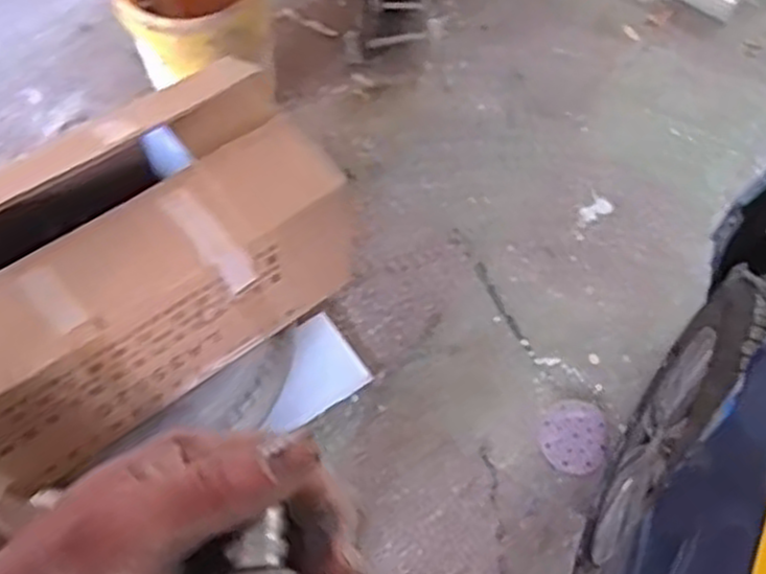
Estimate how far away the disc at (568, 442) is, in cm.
156.5
